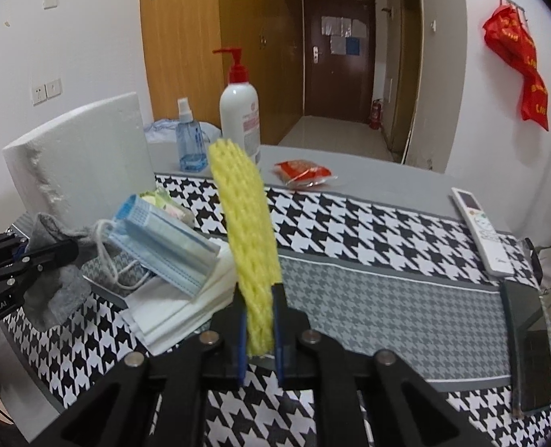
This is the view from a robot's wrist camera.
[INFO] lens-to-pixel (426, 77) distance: 1273 mm
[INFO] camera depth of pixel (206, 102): 1326 mm
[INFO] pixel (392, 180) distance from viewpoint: 377 mm
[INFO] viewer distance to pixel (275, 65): 1994 mm
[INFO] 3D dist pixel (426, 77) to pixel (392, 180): 1588 mm
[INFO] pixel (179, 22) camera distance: 1005 mm
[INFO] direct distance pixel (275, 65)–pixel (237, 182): 2402 mm
